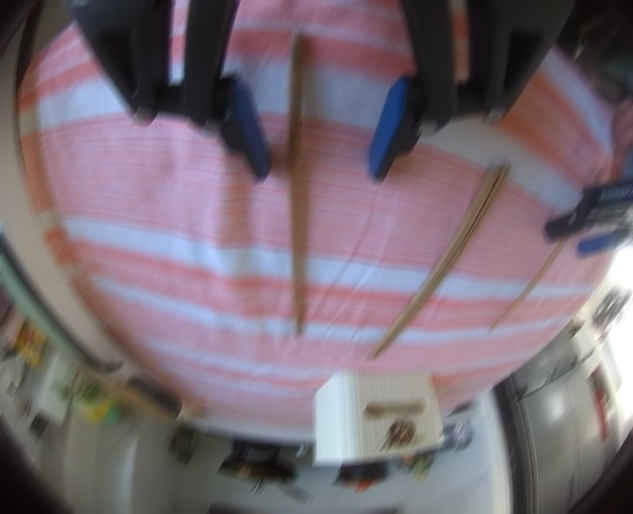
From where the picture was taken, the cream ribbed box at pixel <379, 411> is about 9 inches away.
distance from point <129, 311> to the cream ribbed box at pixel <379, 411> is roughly 13 inches
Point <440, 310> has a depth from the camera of 8 inches.
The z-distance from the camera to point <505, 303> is 8 inches.
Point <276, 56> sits 3 inches from the camera.
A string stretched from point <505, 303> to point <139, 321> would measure 17 inches.
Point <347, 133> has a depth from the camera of 4 inches.
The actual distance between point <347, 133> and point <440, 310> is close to 7 inches.
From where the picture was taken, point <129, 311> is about 8 inches away.
